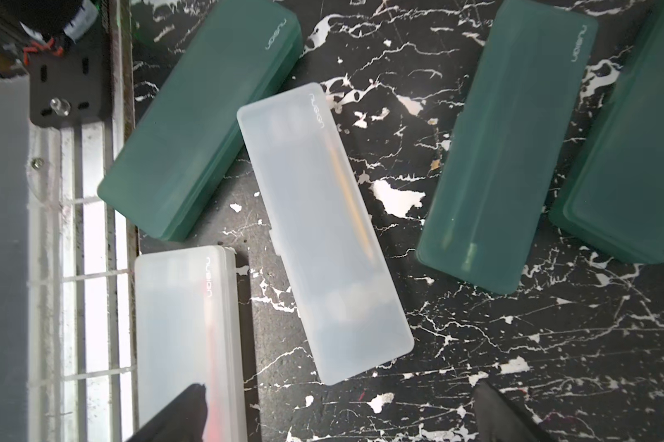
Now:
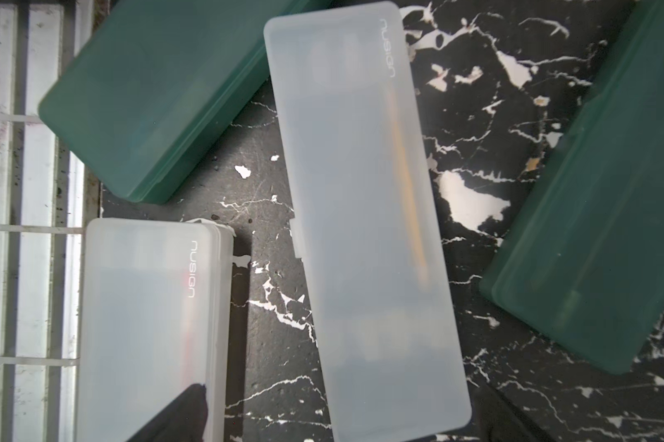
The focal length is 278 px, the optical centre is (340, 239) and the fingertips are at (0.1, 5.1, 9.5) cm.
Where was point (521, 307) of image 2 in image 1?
[438, 262]
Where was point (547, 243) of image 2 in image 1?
[445, 214]
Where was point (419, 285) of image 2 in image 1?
[368, 263]
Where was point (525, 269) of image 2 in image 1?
[433, 236]
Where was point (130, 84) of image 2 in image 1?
[155, 163]
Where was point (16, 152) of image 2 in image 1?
[77, 225]
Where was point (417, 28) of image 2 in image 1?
[340, 91]
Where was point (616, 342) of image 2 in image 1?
[505, 272]
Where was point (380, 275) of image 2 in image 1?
[337, 259]
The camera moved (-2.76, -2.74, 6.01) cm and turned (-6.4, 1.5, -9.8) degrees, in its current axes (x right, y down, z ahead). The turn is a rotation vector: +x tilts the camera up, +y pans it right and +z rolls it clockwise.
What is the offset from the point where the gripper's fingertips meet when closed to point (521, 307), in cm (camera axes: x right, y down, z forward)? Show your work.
Match in image 1: (438, 262)
Lens distortion: small
With the camera's turn undone = (438, 262) rotated by (6.4, -1.5, 9.8) degrees = (427, 246)
Shift in x = 427 - 521 = -94 px
Pixels from centre = 427 - 340 = 87 px
Depth = (focal length * move right - pixels from centre * move ahead) / shift = (278 * (-2.76) - 87 * 6.01) / (-94) = (-767.28 - 522.87) / (-94) = -1290.15 / (-94) = 13.7 cm
Right of the camera: about 9.0 cm
Down from the camera: about 3.1 cm
Offset = (right, down, depth) - fingertips = (9.0, 3.1, 13.7) - (0.1, 5.1, 9.5) = (8.9, -2.0, 4.2) cm
Is that point where the fingertips would close? no
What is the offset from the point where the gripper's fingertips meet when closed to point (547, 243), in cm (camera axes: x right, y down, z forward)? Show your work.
Match in image 1: (445, 214)
Lens distortion: small
With the camera's turn undone = (445, 214) rotated by (6.4, -1.5, 9.8) degrees = (443, 201)
Shift in x = 443 - 547 = -104 px
Pixels from centre = 443 - 340 = 103 px
Depth = (focal length * move right - pixels from centre * move ahead) / shift = (278 * (-2.76) - 103 * 6.01) / (-104) = (-767.28 - 619.03) / (-104) = -1386.31 / (-104) = 13.3 cm
Right of the camera = (x - centre x) * depth / focal length = (547 - 340) * 13.3 / 278 = 9.9 cm
Down from the camera = (y - centre y) * depth / focal length = (243 - 239) * 13.3 / 278 = 0.2 cm
Offset = (right, down, depth) - fingertips = (9.9, 0.2, 13.3) - (0.1, 5.1, 9.5) = (9.8, -4.9, 3.8) cm
Is that point where the fingertips would close? no
